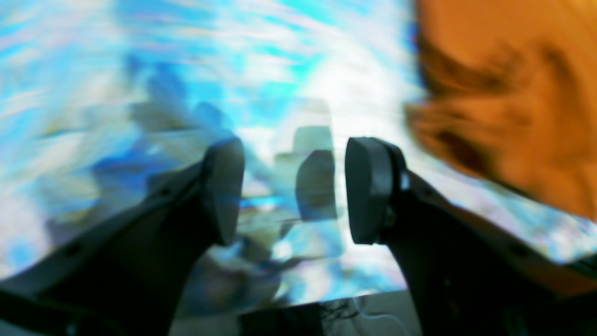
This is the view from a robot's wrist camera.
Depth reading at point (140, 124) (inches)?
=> 5.1
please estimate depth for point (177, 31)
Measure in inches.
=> 4.9
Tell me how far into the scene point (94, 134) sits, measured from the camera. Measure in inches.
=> 4.9
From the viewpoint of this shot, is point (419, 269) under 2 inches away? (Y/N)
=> N
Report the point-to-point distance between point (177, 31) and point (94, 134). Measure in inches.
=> 2.6
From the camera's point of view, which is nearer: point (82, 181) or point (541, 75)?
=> point (82, 181)
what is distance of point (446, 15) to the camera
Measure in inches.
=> 5.7
